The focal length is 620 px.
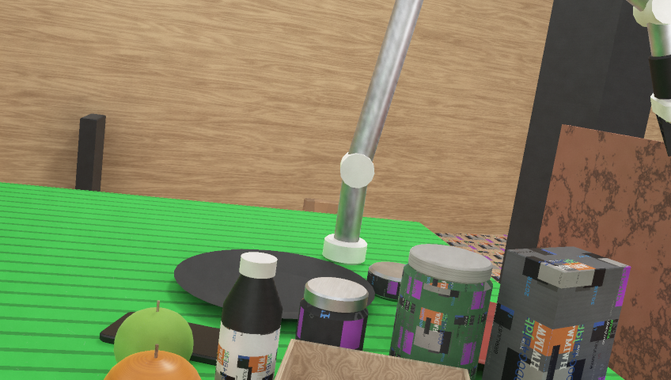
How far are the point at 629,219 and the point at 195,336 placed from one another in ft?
2.973

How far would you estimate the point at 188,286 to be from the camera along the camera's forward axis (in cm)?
77.2

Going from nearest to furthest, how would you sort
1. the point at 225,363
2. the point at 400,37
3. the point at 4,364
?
the point at 225,363
the point at 4,364
the point at 400,37

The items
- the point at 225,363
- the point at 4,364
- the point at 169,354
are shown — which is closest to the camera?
the point at 169,354

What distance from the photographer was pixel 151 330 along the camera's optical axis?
54.1 centimetres

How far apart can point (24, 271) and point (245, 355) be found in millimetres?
429

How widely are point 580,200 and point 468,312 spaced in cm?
91.4

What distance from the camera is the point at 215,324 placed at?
0.712 metres

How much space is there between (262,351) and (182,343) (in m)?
0.089

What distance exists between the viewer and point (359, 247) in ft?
3.319

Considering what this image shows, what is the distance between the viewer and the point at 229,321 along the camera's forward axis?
0.504 meters

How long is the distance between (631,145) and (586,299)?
2.583ft

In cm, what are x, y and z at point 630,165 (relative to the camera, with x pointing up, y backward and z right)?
(4.9, -121.6, 57.6)

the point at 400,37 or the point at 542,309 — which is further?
the point at 400,37

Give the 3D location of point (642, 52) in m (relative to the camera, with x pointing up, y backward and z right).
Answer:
(0.374, -1.694, 0.835)

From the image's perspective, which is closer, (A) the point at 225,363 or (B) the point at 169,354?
(B) the point at 169,354

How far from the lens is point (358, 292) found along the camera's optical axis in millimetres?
583

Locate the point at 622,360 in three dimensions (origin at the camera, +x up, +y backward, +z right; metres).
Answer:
(-0.324, -1.182, 0.545)

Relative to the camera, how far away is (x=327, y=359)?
0.556m

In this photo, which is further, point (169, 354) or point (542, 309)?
point (542, 309)

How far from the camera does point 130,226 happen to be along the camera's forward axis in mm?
1055

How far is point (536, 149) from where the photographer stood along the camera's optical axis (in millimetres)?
2004

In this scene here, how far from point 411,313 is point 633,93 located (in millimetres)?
1421
